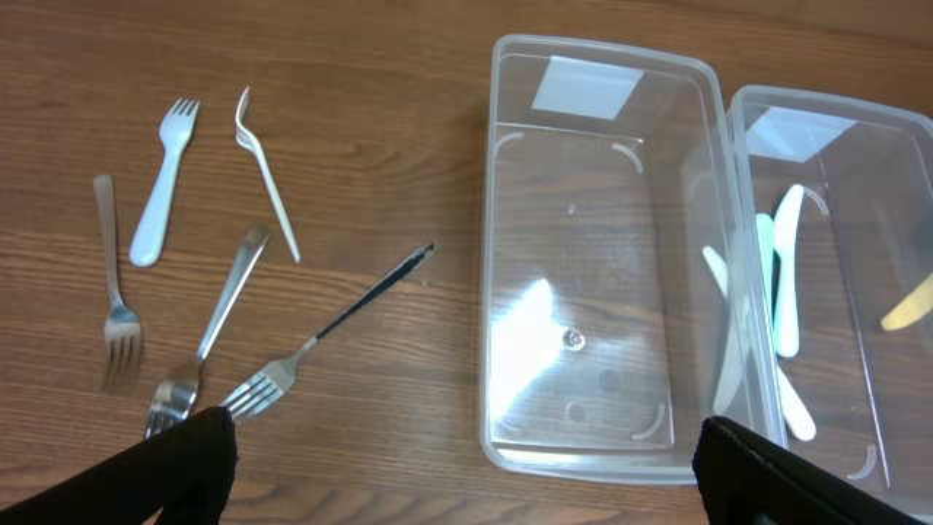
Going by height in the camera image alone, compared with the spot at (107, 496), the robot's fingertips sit higher.
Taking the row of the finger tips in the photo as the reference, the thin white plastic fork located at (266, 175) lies above it.
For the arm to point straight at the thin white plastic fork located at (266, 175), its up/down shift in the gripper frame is 0.038 m down.
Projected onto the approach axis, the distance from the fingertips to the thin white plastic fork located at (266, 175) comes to 0.325 m.
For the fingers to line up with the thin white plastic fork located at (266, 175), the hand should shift 0.174 m to the left.
